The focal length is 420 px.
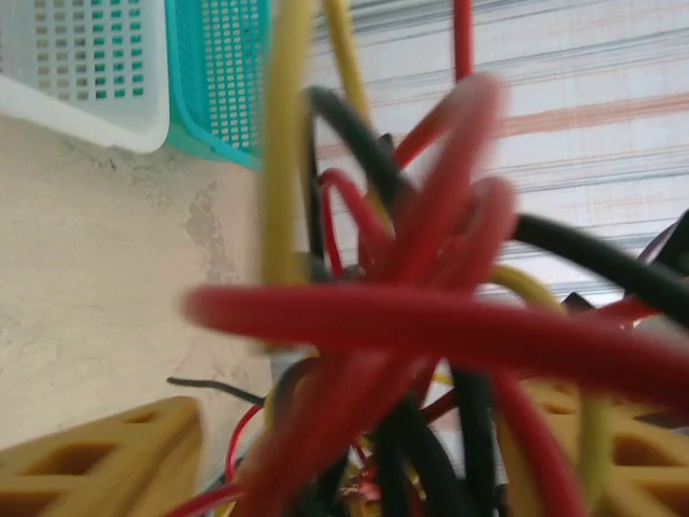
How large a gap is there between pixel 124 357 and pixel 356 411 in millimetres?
405

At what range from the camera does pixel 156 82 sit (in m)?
0.317

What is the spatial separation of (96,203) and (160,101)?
0.130 meters

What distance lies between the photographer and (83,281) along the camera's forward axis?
0.362m

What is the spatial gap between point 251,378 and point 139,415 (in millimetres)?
626

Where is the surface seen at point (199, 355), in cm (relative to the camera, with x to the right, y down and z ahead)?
(-17.9, 12.8, 53.4)

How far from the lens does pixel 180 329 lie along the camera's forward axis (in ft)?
1.629

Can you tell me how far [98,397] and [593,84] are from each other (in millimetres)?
856

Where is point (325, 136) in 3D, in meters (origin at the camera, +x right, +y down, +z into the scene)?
(-0.028, -0.232, 0.814)

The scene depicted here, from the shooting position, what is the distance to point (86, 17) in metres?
0.317

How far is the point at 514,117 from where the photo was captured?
0.749 m

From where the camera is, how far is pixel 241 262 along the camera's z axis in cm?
67.7

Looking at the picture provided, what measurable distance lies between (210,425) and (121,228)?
283 millimetres

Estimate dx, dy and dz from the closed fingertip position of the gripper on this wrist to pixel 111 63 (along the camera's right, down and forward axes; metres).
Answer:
(-0.175, -0.181, 0.222)

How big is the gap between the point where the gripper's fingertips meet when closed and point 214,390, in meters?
0.519

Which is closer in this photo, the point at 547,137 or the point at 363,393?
the point at 363,393

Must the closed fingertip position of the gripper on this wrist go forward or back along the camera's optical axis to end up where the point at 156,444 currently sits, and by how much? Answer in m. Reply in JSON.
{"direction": "back", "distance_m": 0.019}

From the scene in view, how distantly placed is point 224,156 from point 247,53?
0.809 feet

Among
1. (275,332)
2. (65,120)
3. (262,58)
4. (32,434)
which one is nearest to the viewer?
(275,332)

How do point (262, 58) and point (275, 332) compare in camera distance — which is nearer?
point (275, 332)

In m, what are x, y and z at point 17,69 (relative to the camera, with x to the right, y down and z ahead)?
(-0.240, -0.138, 0.309)

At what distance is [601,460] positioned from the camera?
0.061 meters

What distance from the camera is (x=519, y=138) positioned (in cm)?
74.7

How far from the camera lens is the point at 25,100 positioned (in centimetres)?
20.6

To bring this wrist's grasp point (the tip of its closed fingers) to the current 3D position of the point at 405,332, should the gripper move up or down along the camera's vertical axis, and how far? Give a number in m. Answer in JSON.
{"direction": "up", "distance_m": 0.025}

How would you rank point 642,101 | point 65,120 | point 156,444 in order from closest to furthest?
1. point 156,444
2. point 65,120
3. point 642,101
